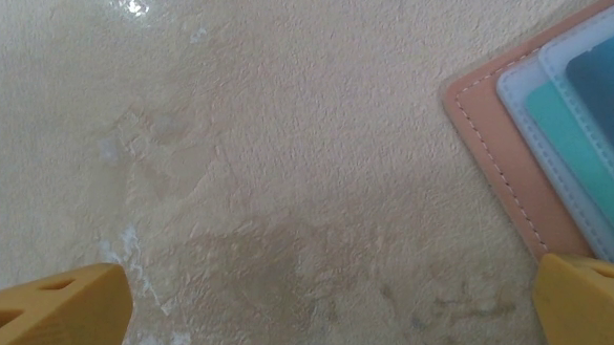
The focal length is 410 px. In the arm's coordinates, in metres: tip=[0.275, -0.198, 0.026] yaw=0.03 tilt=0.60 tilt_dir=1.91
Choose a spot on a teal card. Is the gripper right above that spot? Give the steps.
Teal card: at (580, 167)
Going straight down, the gripper lands at: (337, 265)
Offset right in the picture ≈ 0.056 m
Offset up in the picture ≈ 0.025 m
Picture right, in the arm's axes = (cos(yaw), sin(yaw)) = (cos(0.03), sin(0.03)) = (1.000, 0.030)
Picture up, in the arm's axes = (-sin(yaw), cos(yaw)) = (-0.030, 1.000)
Move = offset right × picture right + offset up × picture up = 0.056 × (1.000, 0.030) + 0.025 × (-0.030, 1.000) = (0.055, 0.027) m
Goal = tip + move = (0.275, -0.198) + (0.055, 0.027) = (0.330, -0.171) m
Length of the move = √(0.055² + 0.027²) = 0.061 m
Lined up (within 0.02 m)? 0.061 ≥ 0.02, so no
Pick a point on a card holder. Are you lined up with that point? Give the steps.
Card holder: at (502, 153)
Going straight down, the gripper lands at: (337, 265)
Offset right in the picture ≈ 0.041 m
Offset up in the picture ≈ 0.029 m
Picture right, in the arm's axes = (cos(yaw), sin(yaw)) = (cos(0.03), sin(0.03)) = (1.000, 0.030)
Picture up, in the arm's axes = (-sin(yaw), cos(yaw)) = (-0.030, 1.000)
Move = offset right × picture right + offset up × picture up = 0.041 × (1.000, 0.030) + 0.029 × (-0.030, 1.000) = (0.040, 0.030) m
Goal = tip + move = (0.275, -0.198) + (0.040, 0.030) = (0.315, -0.168) m
Length of the move = √(0.040² + 0.030²) = 0.050 m
Lined up (within 0.02 m)? 0.050 ≥ 0.02, so no
